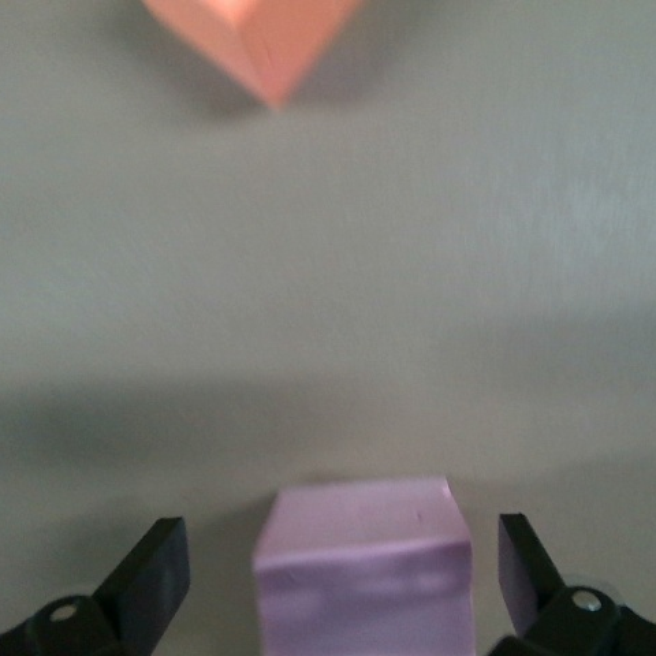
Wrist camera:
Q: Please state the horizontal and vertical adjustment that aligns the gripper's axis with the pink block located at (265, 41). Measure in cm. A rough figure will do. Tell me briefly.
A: Move the gripper 2 cm left and 15 cm up.
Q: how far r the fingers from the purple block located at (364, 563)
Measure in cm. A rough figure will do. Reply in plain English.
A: Straight-line range from the fingertips to the purple block located at (364, 563): 2 cm.
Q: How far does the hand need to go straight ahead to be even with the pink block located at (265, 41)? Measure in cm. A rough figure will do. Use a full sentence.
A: Only counting the approach direction, the pink block located at (265, 41) is forward of the fingertip plane by 1 cm.
